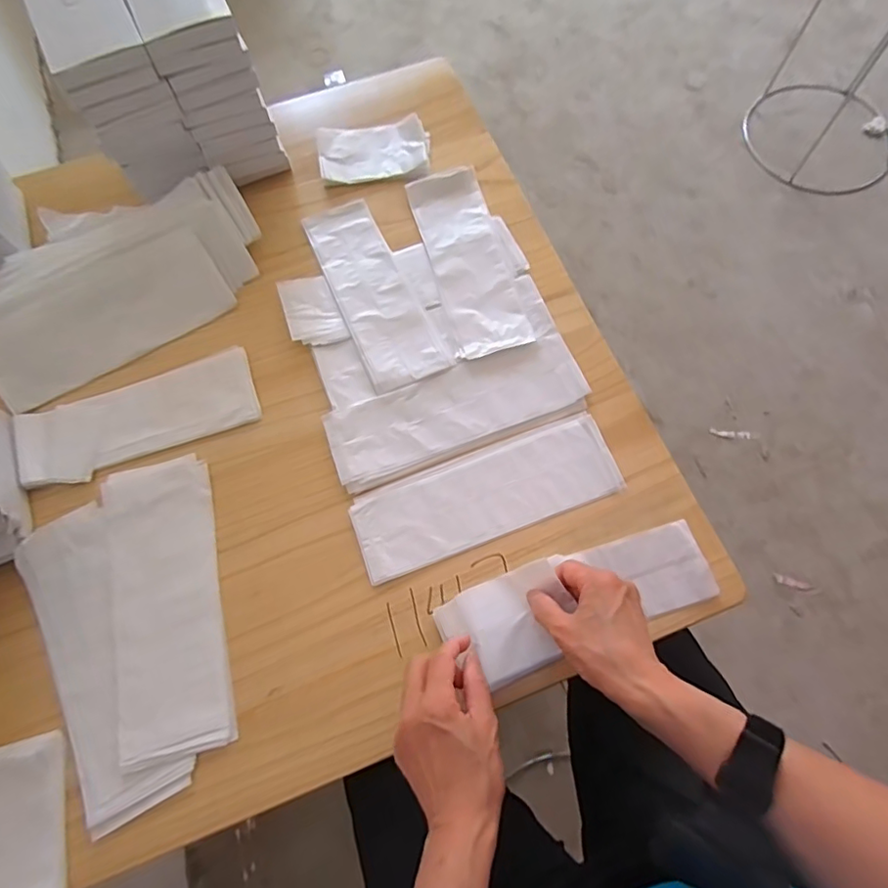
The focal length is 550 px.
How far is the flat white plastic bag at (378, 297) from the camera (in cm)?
60.9
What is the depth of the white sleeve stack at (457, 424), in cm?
56.1
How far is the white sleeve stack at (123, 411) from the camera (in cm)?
55.8
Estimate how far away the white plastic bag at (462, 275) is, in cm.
62.0
